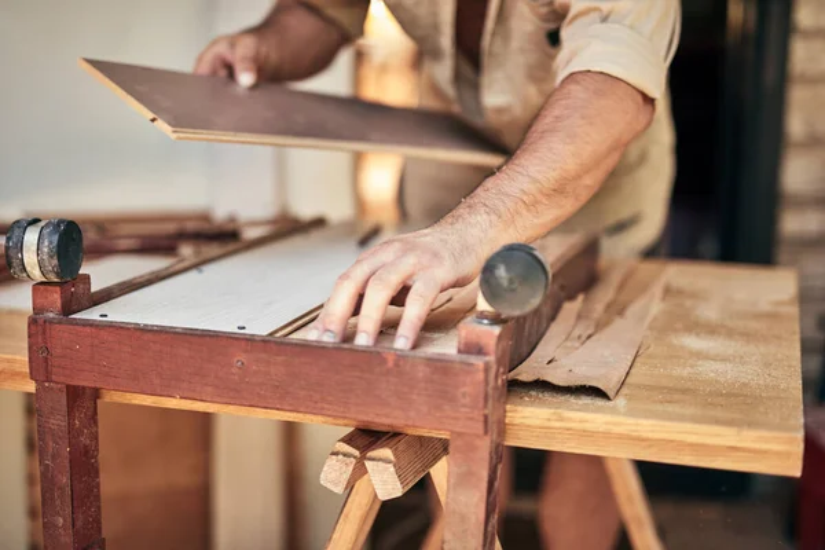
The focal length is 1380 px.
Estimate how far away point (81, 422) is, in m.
1.34
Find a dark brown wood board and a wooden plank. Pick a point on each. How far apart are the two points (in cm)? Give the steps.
Dark brown wood board: at (290, 117), depth ≈ 168.2 cm
Wooden plank: at (268, 374), depth ≈ 124.2 cm
Difference in the image plane ≈ 28.2 cm
Depth difference = 168.2 - 124.2 = 44.0 cm
Total distance = √(difference in the image plane² + depth difference²) = √(28.2² + 44.0²) = 52.3 cm
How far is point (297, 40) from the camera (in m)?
2.10
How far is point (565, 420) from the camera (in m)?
1.24
